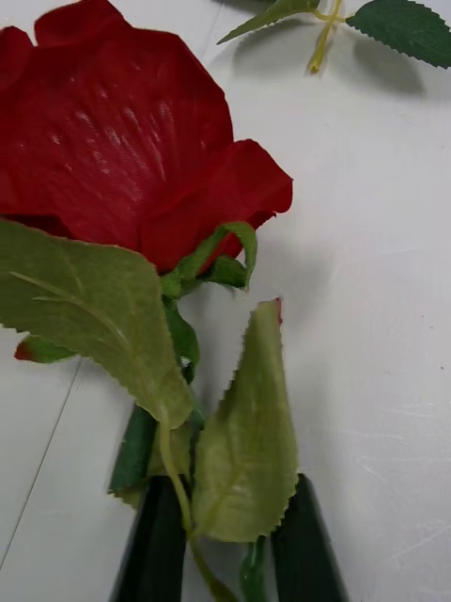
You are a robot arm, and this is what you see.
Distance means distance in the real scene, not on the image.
how far between point (x=95, y=565) and point (x=386, y=42)
Round it. Answer in a sentence. The vector from point (x=95, y=565) to point (x=386, y=42) has a length of 20 cm.
please estimate depth for point (x=386, y=42)
Round it. Tell me briefly. Measured from the camera, point (x=386, y=42) is 13 cm away.
For this image, determine the depth of point (x=406, y=18). Round it. Tell me briefly. Looking through the camera, point (x=406, y=18) is about 14 cm away.
